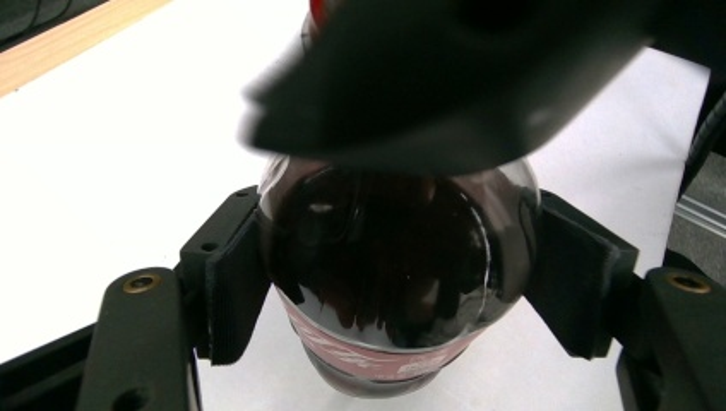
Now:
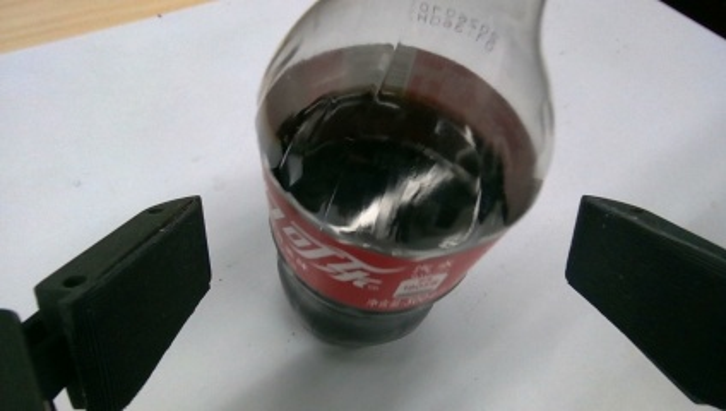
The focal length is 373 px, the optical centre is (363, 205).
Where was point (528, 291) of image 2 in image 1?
hidden
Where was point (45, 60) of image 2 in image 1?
out of view
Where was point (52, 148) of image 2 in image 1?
out of view
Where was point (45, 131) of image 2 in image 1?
out of view
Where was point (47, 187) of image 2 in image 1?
out of view
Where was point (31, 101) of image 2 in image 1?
out of view
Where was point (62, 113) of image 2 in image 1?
out of view
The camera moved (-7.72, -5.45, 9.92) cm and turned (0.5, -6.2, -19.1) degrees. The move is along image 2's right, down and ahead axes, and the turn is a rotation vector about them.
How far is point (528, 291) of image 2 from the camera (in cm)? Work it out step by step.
Match in image 1: hidden, so can't triangulate
Depth ~ 17.4 cm
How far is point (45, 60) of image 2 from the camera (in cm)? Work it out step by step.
Match in image 1: out of view, so can't triangulate
Depth ~ 21.2 cm
